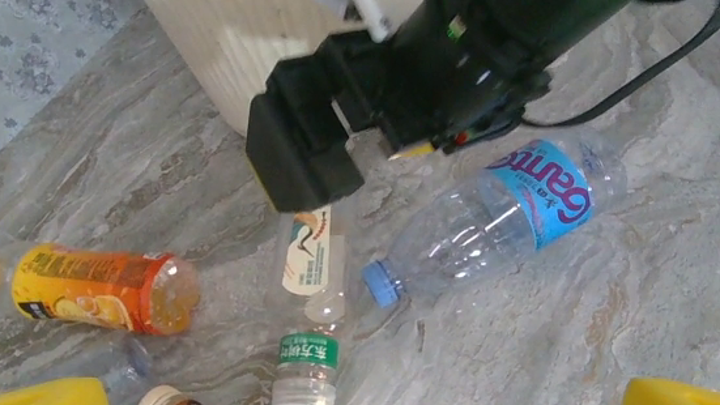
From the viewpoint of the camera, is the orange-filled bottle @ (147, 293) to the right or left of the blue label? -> Left.
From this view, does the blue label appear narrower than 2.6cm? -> No.
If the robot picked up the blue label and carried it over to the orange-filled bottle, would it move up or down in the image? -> Down.
